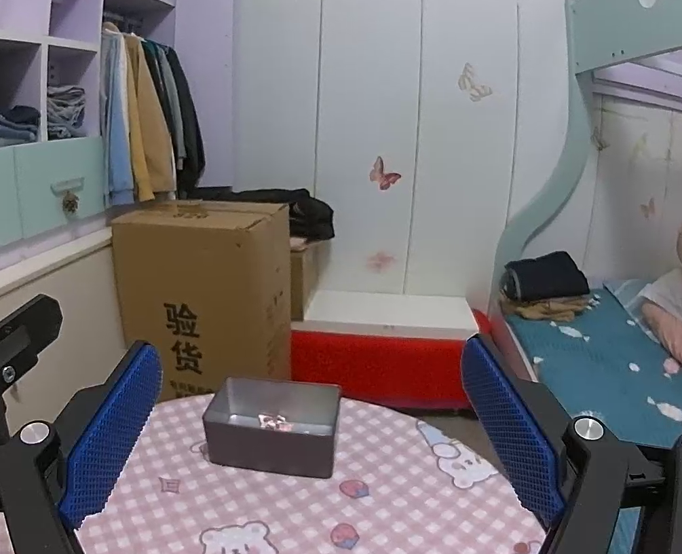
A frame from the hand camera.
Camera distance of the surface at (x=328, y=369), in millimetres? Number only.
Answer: 1515
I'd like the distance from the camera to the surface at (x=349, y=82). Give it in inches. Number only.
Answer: 59.6
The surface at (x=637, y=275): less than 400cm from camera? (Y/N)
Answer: Y
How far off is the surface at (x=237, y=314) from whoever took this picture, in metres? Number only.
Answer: 1.069
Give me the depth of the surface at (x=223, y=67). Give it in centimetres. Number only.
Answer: 147.5
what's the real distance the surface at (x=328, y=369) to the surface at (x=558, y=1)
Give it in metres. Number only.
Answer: 1.741
